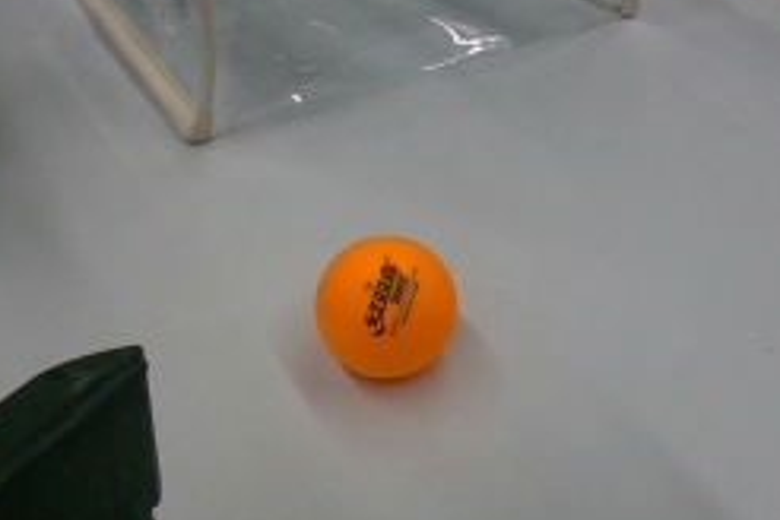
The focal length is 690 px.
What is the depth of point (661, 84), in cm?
32.3
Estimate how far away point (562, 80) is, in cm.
31.9
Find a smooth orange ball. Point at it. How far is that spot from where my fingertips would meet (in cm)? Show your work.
Where the fingertips would meet: pixel (484, 369), depth: about 11.2 cm
Smooth orange ball: pixel (388, 299), depth: about 17.7 cm
Forward = object depth - fingertip depth = 17.7 - 11.2 = 6.5 cm
Right of the fingertips: about -2.0 cm
Down from the fingertips: about -1.4 cm
Distance = sqrt(forward^2 + right^2 + down^2) = sqrt(6.5^2 + (-2.0)^2 + (-1.4)^2) = 6.9 cm
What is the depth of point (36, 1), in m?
0.340
